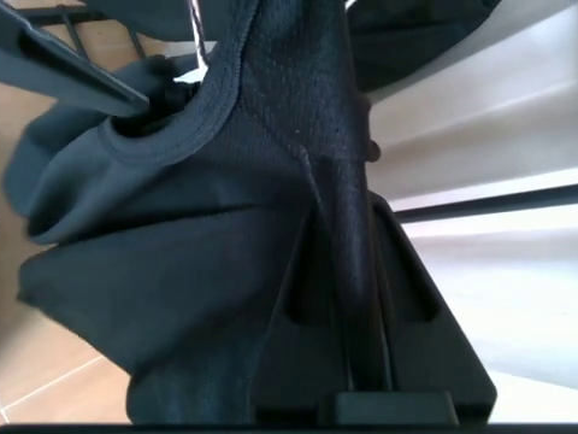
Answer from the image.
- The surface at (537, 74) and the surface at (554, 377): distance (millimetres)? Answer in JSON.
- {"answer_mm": 552}
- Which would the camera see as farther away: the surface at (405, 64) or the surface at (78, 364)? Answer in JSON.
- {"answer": "surface at (78, 364)"}
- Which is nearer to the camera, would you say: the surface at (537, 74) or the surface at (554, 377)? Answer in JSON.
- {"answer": "surface at (537, 74)"}
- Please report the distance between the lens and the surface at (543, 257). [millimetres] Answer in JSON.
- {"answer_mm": 642}
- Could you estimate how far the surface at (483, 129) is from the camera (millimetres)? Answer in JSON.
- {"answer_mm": 642}
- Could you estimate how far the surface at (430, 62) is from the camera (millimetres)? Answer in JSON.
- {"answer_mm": 658}
